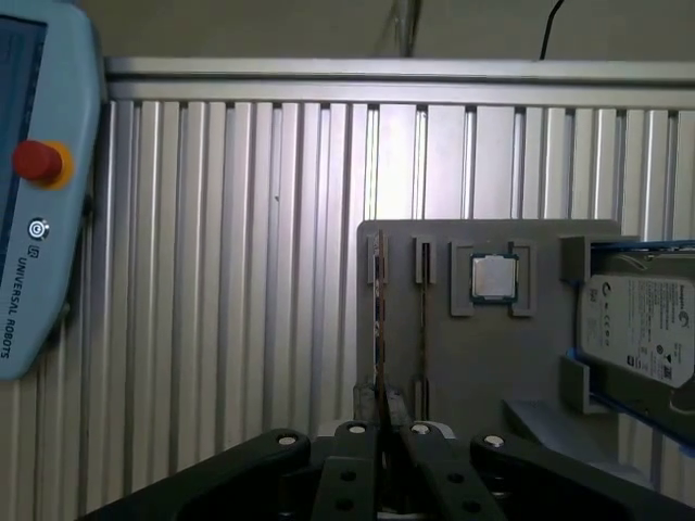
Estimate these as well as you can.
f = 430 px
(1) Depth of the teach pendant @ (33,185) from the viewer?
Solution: 32.1 centimetres
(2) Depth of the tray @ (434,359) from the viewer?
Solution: 34.0 centimetres
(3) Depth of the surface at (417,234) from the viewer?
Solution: 33.8 centimetres
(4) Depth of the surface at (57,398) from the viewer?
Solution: 36.2 centimetres
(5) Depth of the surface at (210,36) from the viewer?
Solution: 39.7 centimetres
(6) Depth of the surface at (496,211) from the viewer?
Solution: 34.0 centimetres
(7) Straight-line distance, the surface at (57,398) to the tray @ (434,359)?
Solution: 32.1 centimetres
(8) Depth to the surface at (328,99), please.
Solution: 34.8 centimetres
